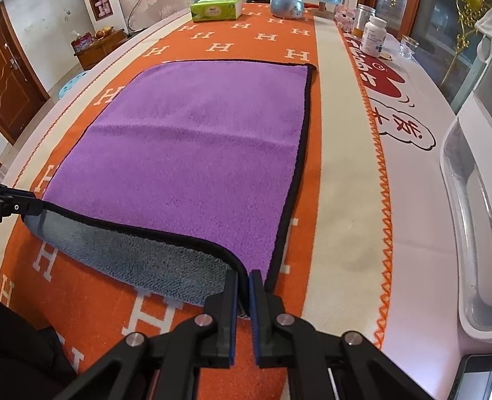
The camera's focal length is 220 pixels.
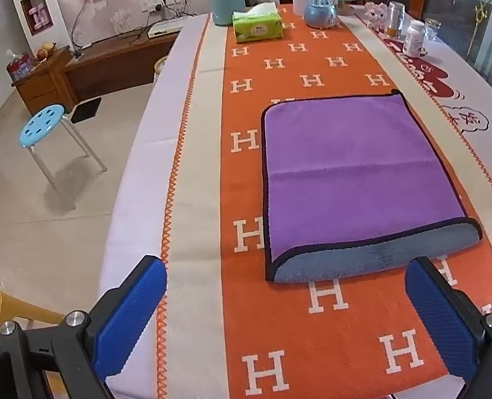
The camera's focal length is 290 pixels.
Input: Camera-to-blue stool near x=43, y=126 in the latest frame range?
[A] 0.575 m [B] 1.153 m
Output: B
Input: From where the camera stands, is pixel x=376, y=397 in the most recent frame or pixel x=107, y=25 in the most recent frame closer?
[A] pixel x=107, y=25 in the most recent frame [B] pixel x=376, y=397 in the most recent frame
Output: B
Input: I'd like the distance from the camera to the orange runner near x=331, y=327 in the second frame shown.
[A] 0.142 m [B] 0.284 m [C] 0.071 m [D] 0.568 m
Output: B
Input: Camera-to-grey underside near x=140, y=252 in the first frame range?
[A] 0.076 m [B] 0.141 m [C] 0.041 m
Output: B
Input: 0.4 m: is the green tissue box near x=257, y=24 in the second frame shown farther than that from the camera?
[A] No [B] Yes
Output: B
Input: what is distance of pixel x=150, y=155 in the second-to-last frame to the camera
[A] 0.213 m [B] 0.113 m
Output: A
